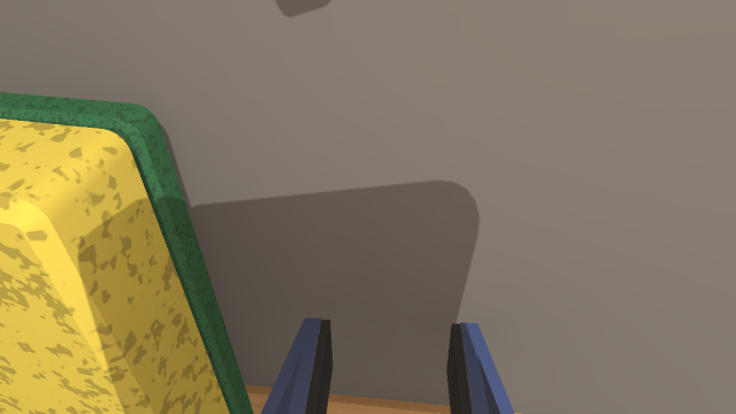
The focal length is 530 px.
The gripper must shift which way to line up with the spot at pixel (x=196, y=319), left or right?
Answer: I'm going with left.
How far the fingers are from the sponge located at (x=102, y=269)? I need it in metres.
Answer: 0.044 m from the fingertips.
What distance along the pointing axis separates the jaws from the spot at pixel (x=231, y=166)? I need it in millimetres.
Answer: 8 mm forward.
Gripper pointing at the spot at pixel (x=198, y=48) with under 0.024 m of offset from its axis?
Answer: no
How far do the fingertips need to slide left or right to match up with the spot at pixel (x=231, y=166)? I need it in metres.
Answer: Estimate: 0.024 m left.
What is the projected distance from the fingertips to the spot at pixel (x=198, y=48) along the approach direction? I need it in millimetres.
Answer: 6 mm ahead.
